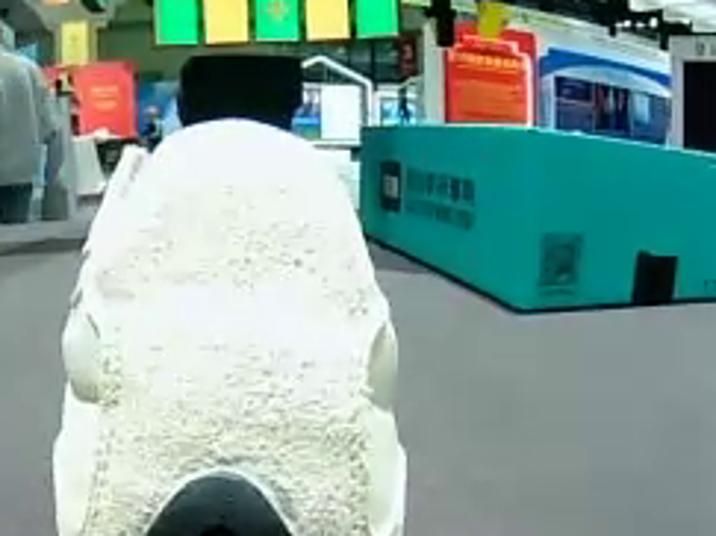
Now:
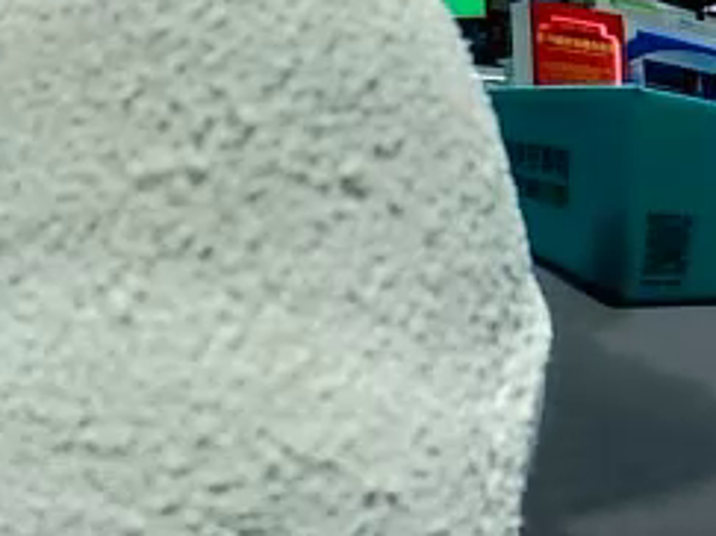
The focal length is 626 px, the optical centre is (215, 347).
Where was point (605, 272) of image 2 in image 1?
[506, 285]
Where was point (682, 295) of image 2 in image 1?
[576, 303]
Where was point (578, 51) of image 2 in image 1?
[489, 69]
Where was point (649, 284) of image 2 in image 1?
[546, 293]
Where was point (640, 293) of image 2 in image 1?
[538, 301]
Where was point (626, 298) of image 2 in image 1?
[525, 307]
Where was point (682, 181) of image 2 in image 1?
[573, 204]
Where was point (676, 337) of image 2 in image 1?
[568, 337]
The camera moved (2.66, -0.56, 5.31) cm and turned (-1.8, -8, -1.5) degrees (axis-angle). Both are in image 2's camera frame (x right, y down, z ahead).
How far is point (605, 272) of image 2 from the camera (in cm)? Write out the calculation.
In image 1: (506, 285)
Lens distortion: too large to triangulate
Estimated depth ≈ 35.6 cm
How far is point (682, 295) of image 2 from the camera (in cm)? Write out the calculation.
In image 1: (576, 303)
Lens distortion: too large to triangulate
Estimated depth ≈ 33.6 cm
